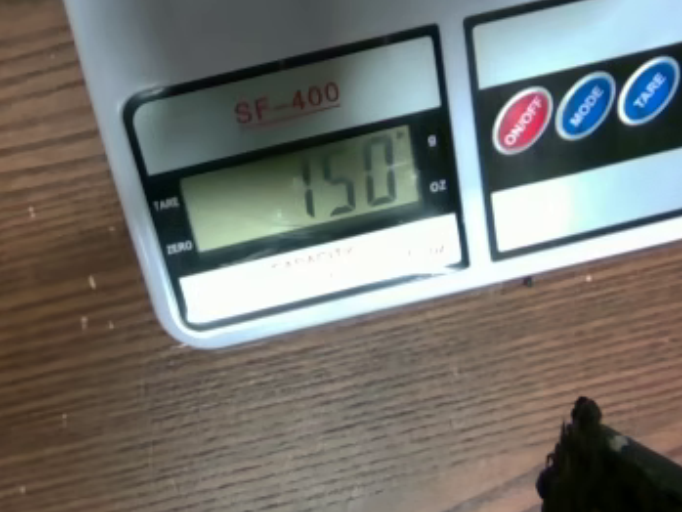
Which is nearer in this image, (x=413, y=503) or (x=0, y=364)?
(x=0, y=364)

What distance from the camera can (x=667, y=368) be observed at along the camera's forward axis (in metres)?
0.187

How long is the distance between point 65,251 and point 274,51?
0.073 metres

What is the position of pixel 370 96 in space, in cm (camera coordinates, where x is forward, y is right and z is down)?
(13.6, 0.6, -3.4)

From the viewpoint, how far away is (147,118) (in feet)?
0.423

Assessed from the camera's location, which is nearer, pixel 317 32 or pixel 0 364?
pixel 317 32

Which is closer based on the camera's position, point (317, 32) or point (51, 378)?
point (317, 32)

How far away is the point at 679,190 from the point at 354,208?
77mm

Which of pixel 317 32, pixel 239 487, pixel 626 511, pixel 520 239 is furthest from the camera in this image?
pixel 239 487

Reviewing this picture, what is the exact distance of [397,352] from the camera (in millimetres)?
173

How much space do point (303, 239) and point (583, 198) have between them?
0.065 m

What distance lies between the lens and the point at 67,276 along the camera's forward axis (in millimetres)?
154

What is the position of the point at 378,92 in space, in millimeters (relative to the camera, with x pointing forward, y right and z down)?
(136, 8, -35)

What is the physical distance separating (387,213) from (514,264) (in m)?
0.034

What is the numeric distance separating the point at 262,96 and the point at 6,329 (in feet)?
0.295

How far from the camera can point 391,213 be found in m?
0.147

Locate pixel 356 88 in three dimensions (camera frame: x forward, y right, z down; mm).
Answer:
(135, 3, -36)

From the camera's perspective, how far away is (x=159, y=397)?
16.6 centimetres

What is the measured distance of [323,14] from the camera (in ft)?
0.423

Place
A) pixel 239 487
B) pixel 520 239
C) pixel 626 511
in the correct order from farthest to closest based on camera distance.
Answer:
pixel 239 487, pixel 520 239, pixel 626 511

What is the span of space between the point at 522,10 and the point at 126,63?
0.274 ft

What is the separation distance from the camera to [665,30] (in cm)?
14.3

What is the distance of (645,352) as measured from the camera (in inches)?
7.26
